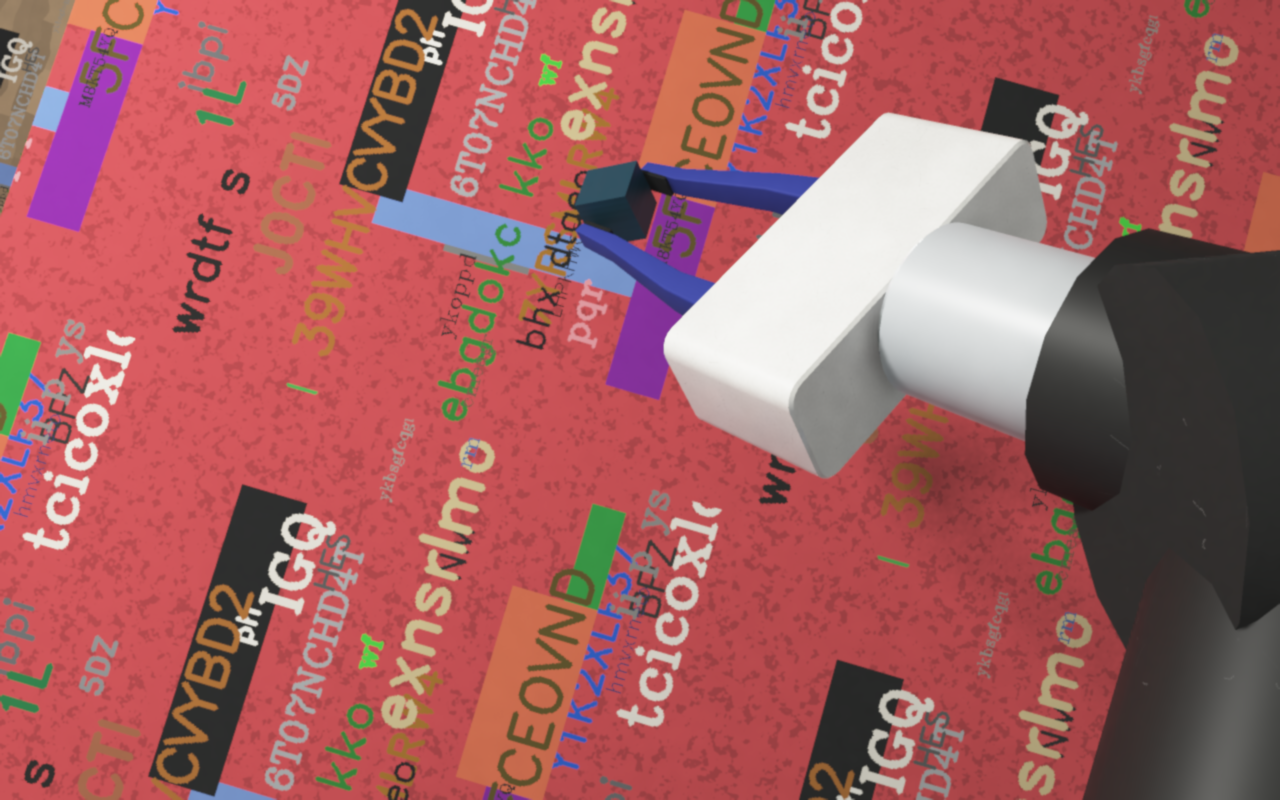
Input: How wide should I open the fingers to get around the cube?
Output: approximately 1.2 inches
